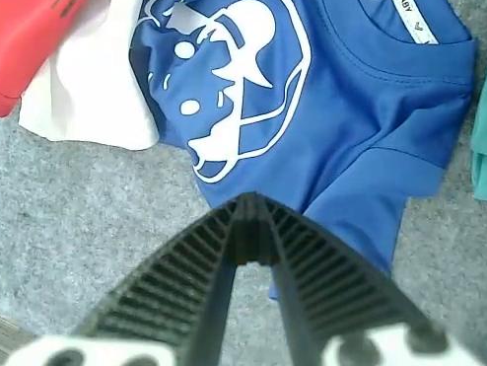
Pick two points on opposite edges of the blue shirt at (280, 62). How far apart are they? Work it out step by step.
True size ~ 18.9 cm
Edge pixels: (133, 41), (470, 91)
Size in the image = sqrt((470 - 133)**2 + (91 - 41)**2) = 341 px
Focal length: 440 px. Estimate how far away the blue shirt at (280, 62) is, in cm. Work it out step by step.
Depth = focal length * true size / size in the image = 440 * 18.9 / 341 = 24.4 cm
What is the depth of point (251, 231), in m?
0.12
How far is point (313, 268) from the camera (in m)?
0.10
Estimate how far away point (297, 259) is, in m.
0.10
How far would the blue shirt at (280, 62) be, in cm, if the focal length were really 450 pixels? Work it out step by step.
Depth = focal length * true size / size in the image = 450 * 18.9 / 341 = 24.9 cm
